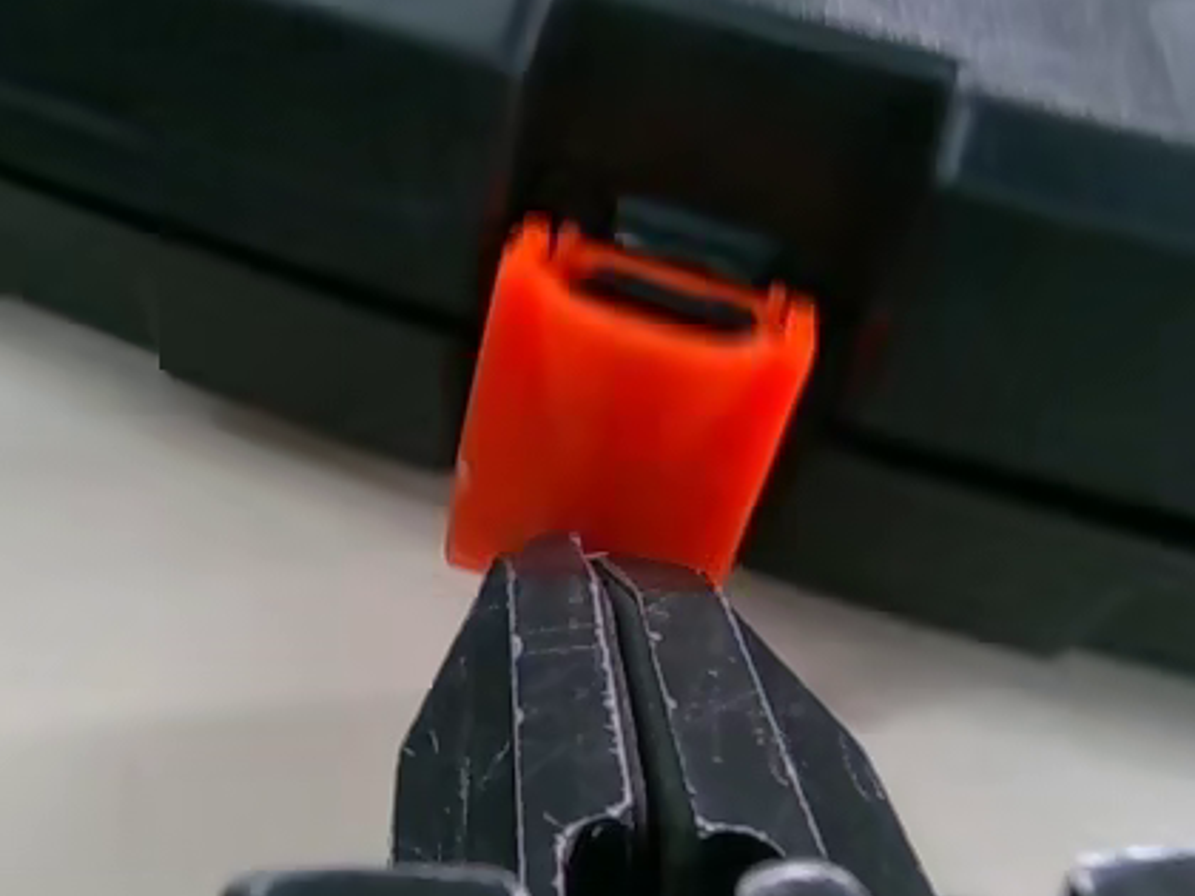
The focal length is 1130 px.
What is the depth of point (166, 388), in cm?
15.0
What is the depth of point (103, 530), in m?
0.133
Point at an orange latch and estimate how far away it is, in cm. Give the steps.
Location: (635, 419)
Edges: (473, 383), (773, 465)
Size in pixels = √((773 − 473)² + (465 − 383)²) = 311 px
True size ≈ 2.9 cm
Depth = focal length × true size / size in pixels = 1130 × 2.9 / 311 = 10.5 cm
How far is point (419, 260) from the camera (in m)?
0.114
